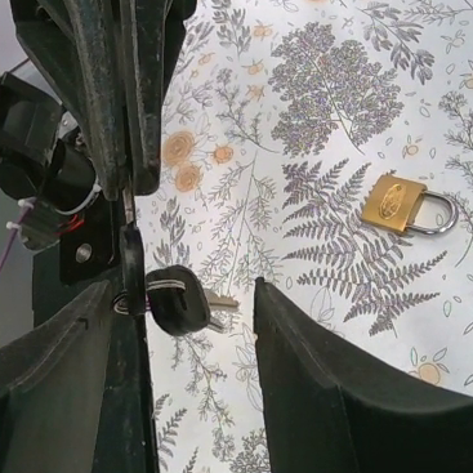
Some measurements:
In a depth map from this camera where larger values mean farther, would the key at (x=179, y=306) have a smaller value than the brass padlock?
[A] yes
[B] no
[A]
To drag the brass padlock toward the middle of the image, which side of it do you hold, left or right?
[A] right
[B] left
[B]
For the key at (x=179, y=306) and the brass padlock to be equally far from the camera by moving only the key at (x=179, y=306), should the key at (x=179, y=306) go away from the camera or toward the camera?
[A] toward the camera
[B] away from the camera
[B]
If someone pokes the left side of the key at (x=179, y=306) from the camera's perspective, does it slide farther or closer with respect to the brass padlock?
[A] closer
[B] farther
[A]
